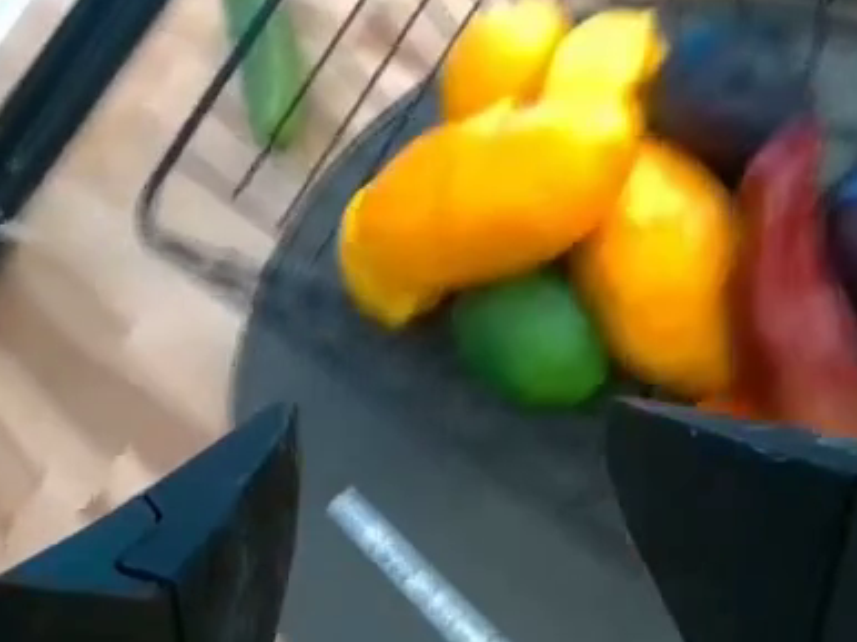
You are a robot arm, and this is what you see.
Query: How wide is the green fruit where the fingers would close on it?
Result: 52 millimeters
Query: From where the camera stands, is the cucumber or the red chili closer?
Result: the red chili
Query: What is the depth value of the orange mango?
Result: 261 millimeters
